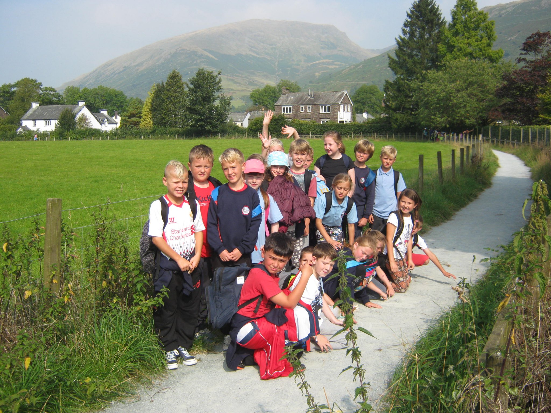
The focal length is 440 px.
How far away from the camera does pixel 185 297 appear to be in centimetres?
414

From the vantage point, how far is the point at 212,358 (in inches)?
161

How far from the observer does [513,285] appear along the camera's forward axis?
329 cm

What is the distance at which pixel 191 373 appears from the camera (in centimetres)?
380

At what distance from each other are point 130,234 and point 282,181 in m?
5.35

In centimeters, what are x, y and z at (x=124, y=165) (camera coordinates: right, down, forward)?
(-900, -243, 2645)

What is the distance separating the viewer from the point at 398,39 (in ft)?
194

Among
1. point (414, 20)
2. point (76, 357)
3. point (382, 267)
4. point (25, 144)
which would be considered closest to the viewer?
point (76, 357)

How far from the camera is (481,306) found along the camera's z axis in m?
4.23

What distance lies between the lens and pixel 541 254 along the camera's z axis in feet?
9.87

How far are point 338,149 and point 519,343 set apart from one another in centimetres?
387

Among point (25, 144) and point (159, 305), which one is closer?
point (159, 305)

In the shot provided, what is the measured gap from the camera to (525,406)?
3.03 meters

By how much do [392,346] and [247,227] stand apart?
5.86ft

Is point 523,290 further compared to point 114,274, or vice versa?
point 114,274

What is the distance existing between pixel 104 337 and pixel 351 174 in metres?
4.03

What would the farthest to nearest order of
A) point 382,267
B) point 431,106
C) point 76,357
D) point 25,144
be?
point 431,106 > point 25,144 > point 382,267 > point 76,357

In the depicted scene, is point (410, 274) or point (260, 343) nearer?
point (260, 343)

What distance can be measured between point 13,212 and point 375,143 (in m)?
37.5

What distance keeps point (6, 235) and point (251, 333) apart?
84.6 inches

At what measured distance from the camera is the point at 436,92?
49.9 metres

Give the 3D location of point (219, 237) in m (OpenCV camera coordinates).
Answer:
(-0.54, 0.30, 4.30)

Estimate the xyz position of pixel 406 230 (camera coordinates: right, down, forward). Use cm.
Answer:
(173, 31, 586)
